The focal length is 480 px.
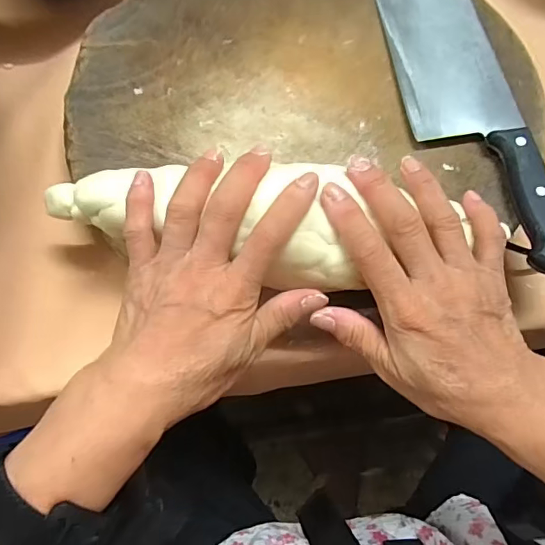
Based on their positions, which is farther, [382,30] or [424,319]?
[382,30]

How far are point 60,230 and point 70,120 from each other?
8.2 centimetres

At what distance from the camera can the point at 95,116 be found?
373 millimetres

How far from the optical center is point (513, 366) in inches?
9.47

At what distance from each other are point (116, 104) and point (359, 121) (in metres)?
0.182

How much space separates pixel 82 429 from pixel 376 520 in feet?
0.835

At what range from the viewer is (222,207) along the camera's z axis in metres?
0.257

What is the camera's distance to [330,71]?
15.12 inches

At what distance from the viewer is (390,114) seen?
1.191 ft

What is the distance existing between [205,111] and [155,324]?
18.9 centimetres

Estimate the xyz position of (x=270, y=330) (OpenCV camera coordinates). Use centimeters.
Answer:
(0.0, 3.3, 26.6)

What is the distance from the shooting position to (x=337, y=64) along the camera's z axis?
15.23 inches

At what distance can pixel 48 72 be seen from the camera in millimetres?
450

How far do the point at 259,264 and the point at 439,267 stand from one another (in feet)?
0.315

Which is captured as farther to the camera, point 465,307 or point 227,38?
point 227,38

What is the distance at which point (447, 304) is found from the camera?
24.7 centimetres

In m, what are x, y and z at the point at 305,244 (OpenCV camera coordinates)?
(0.019, -0.015, 0.264)

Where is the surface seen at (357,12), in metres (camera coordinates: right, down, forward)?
(0.072, -0.215, 0.408)

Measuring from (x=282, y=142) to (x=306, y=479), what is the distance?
31.47 inches

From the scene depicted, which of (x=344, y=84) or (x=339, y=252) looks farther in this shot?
(x=344, y=84)

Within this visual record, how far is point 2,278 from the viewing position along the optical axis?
35.3 cm
